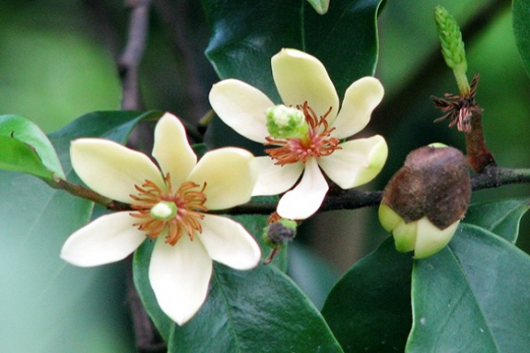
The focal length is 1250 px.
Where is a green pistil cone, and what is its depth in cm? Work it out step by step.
Position in the image: (452, 47)
Endpoints: (440, 6), (466, 94)
Span in pixels = √((466 − 440)² + (94 − 6)²) = 92 px
Physical span ≈ 1.6 cm
Distance from the camera = focal length × physical span / span in pixels = 1250 × 1.6 / 92 = 21.7 cm
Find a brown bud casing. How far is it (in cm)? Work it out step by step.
Position in the image: (430, 186)
Endpoints: (382, 204), (467, 169)
Span in pixels = √((467 − 382)² + (204 − 169)²) = 92 px
Physical span ≈ 1.6 cm
Distance from the camera = focal length × physical span / span in pixels = 1250 × 1.6 / 92 = 21.7 cm
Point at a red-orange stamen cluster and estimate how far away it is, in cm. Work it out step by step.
Position in the image: (184, 209)
Endpoints: (131, 206), (207, 210)
Span in pixels = √((207 − 131)² + (210 − 206)²) = 76 px
Physical span ≈ 1.3 cm
Distance from the camera = focal length × physical span / span in pixels = 1250 × 1.3 / 76 = 21.4 cm
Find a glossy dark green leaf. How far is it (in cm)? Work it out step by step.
Position in the image: (145, 257)
Endpoints: (140, 296), (265, 225)
Span in pixels = √((265 − 140)² + (296 − 225)²) = 144 px
Physical span ≈ 2.7 cm
Distance from the camera = focal length × physical span / span in pixels = 1250 × 2.7 / 144 = 23.4 cm
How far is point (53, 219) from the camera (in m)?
0.245
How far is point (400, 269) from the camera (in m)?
0.237
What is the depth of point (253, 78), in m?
0.252
